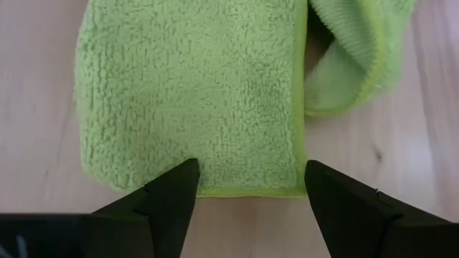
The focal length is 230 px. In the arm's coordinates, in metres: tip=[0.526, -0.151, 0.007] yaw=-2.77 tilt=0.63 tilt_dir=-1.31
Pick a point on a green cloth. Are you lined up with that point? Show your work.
Green cloth: at (190, 92)
Where the gripper would land if it went straight down: (252, 171)
Error right in the picture ≈ -0.030 m
Error up in the picture ≈ 0.035 m
Picture right, in the arm's axes = (cos(yaw), sin(yaw)) = (cos(-2.77), sin(-2.77)) = (-0.932, -0.363)
Picture up, in the arm's axes = (-sin(yaw), cos(yaw)) = (0.363, -0.932)
Move = error right * picture right + error up * picture up = -0.030 * (-0.932, -0.363) + 0.035 * (0.363, -0.932) = (0.041, -0.022) m
New position = tip + move = (0.526, -0.151) + (0.041, -0.022) = (0.567, -0.173) m
Distance to move = sqrt(0.041^2 + (-0.022)^2) = 0.047 m
Lined up (within 0.02 m)? 0.047 >= 0.02, so no
